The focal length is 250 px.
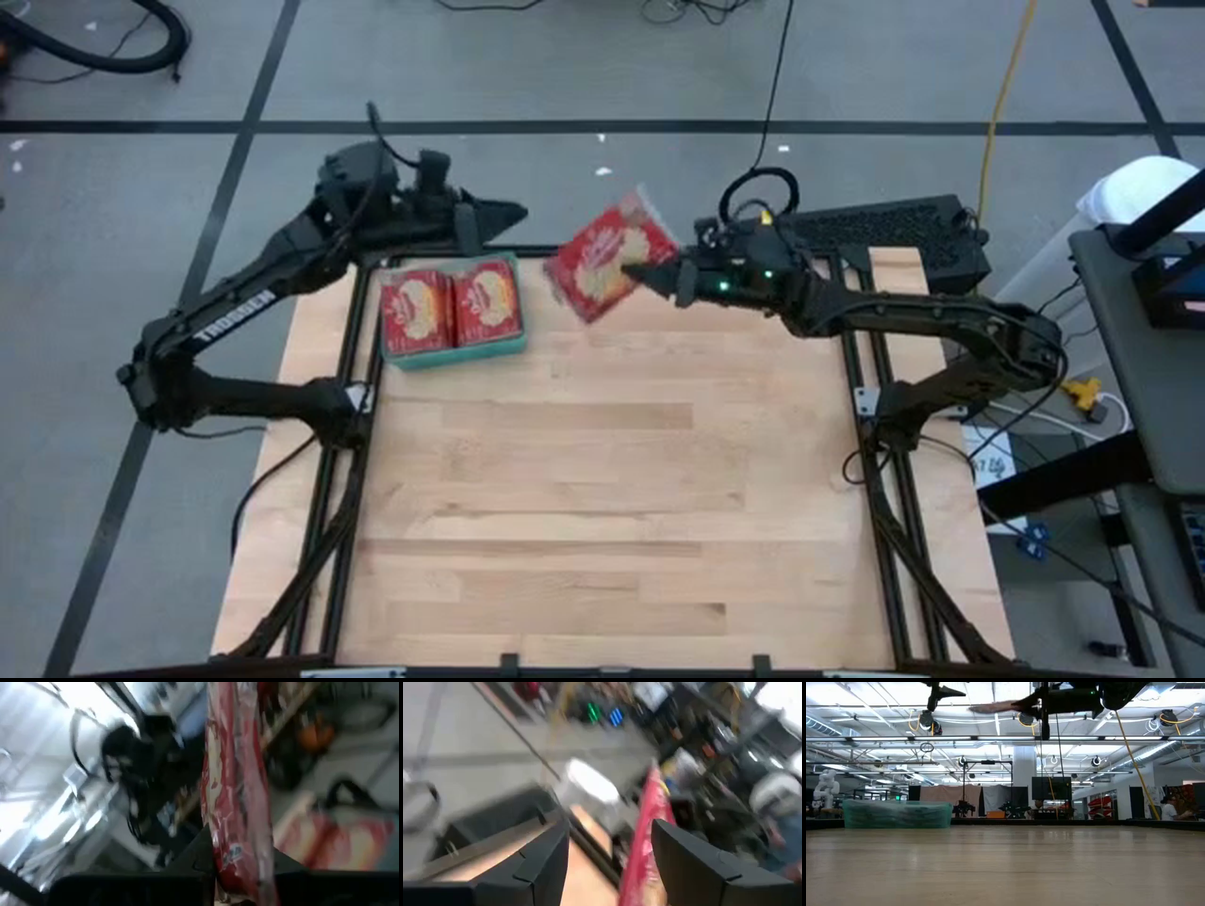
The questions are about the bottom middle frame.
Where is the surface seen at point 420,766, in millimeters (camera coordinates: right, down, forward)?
(-1280, -192, 1646)

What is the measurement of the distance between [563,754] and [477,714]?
3.708 feet

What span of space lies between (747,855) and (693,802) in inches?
3.28

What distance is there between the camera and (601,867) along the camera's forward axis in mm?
743

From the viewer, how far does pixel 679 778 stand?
1259mm

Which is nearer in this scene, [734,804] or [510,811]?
[734,804]

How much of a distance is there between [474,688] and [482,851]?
3.236m

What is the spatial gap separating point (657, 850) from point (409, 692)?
2.877 m

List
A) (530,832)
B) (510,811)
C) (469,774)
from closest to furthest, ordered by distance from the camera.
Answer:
(530,832), (510,811), (469,774)

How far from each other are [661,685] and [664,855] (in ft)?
15.992

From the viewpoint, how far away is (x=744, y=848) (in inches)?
11.41

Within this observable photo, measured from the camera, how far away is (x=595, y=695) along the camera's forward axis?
172.01 inches

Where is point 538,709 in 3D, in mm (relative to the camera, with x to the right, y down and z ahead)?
(-1024, -1350, 3851)

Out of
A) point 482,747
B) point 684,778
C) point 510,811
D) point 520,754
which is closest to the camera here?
point 510,811

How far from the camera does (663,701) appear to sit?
4436 mm

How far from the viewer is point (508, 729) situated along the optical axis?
111.14 inches

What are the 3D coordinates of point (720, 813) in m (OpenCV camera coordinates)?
(0.163, 0.027, 0.351)

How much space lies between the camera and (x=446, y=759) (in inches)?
72.74

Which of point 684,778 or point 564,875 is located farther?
point 684,778

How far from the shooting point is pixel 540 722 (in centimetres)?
356.4

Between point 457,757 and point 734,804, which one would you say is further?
point 457,757

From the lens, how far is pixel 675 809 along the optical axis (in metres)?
0.335

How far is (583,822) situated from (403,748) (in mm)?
1621
